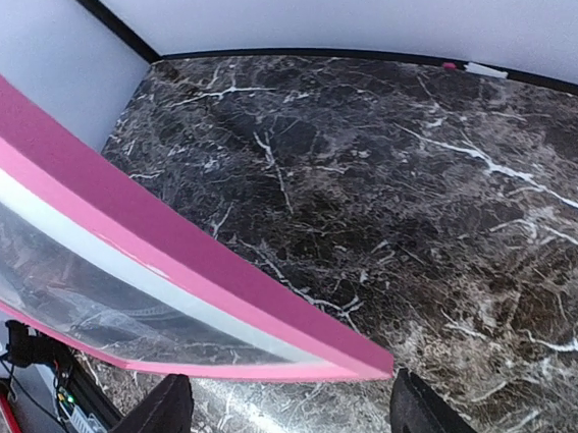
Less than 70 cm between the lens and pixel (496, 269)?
Yes.

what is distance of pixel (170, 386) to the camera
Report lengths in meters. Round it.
0.08 m.

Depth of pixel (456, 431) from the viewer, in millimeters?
60 mm.

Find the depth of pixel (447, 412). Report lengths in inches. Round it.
3 in.

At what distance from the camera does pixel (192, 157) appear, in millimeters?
605 mm.

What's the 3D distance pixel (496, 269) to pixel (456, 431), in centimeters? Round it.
34 cm.

